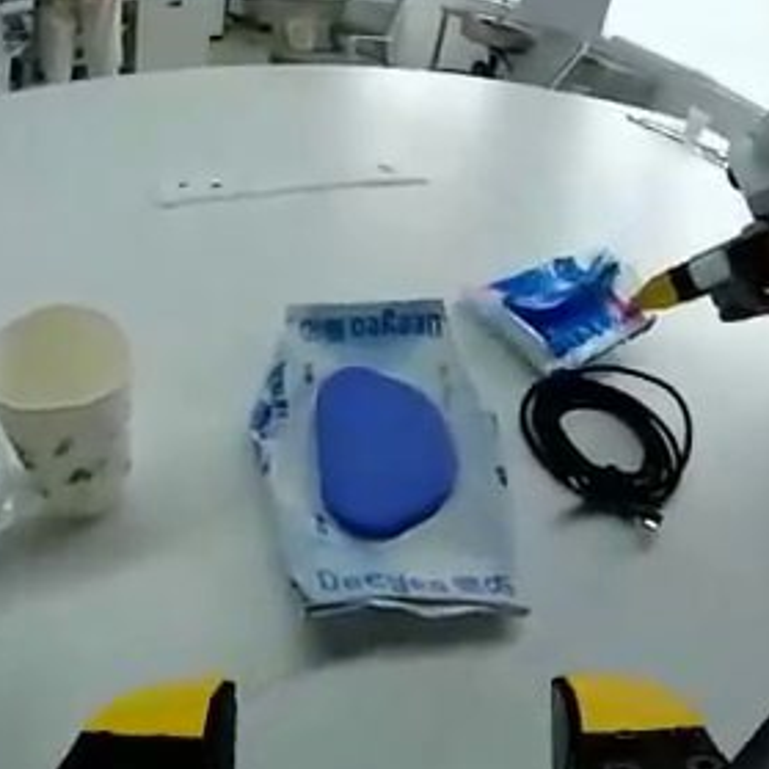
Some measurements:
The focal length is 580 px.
If I put my fingers on the left side of the flat blue-and-white pouch at pixel (384, 571), from the camera's view, are they between the flat blue-and-white pouch at pixel (384, 571) and the packet at pixel (555, 307)?
a: yes b: no
b: no
Drawing a vertical line through the flat blue-and-white pouch at pixel (384, 571), how many of the packet at pixel (555, 307) and the flat blue-and-white pouch at pixel (384, 571) lie strictly to its left in the picture: one or none?
a: none b: one
a: none
If you set aside whichever of the flat blue-and-white pouch at pixel (384, 571) and the packet at pixel (555, 307) is farther from the camera, is the packet at pixel (555, 307) what remains?
a: no b: yes
a: no
After applying np.flipud to the image, which would appear higher, the flat blue-and-white pouch at pixel (384, 571) or the packet at pixel (555, 307)?
a: the flat blue-and-white pouch b: the packet
a: the flat blue-and-white pouch
